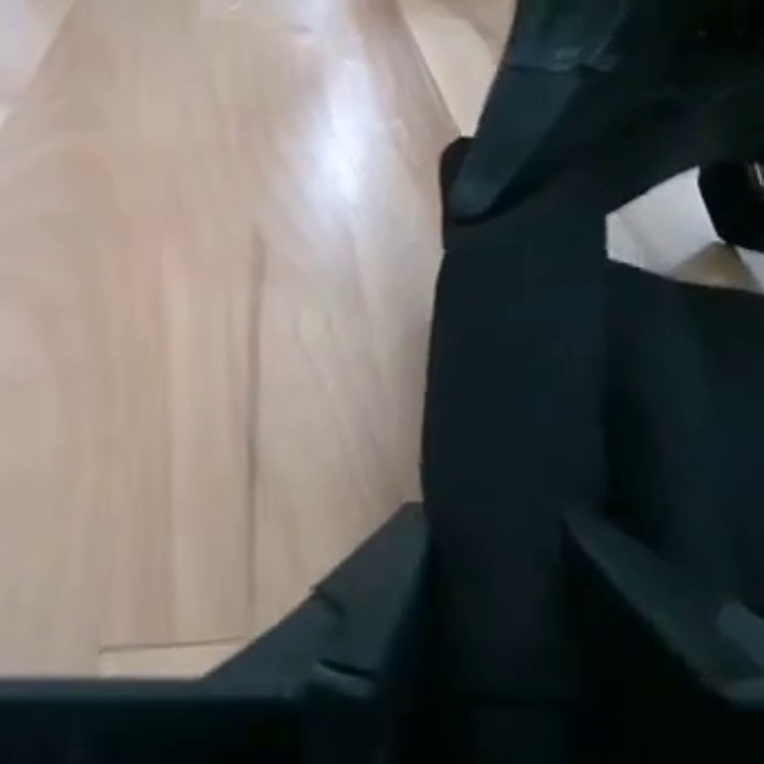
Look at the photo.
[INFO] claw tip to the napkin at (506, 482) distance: 0.8 cm.
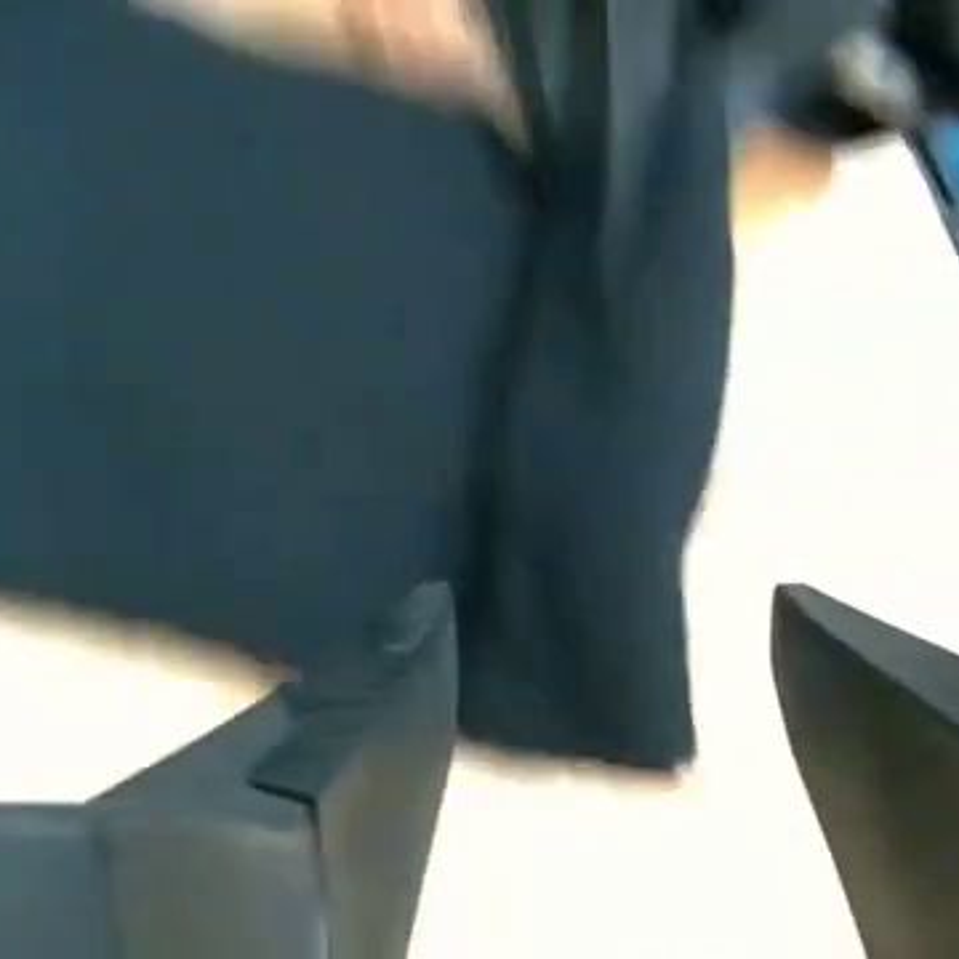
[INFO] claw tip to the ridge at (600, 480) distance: 6.1 cm.
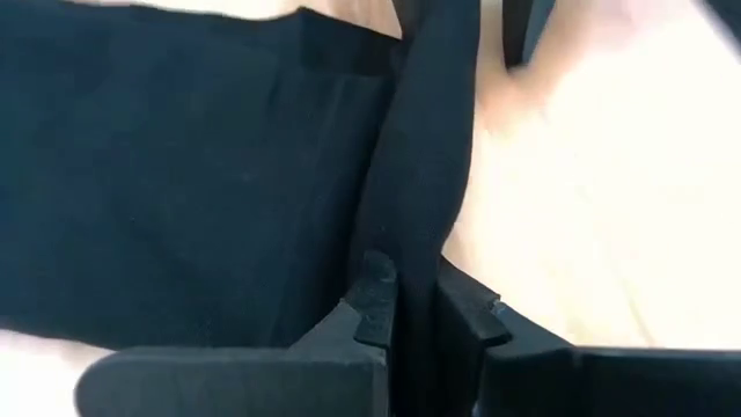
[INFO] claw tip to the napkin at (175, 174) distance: 7.7 cm.
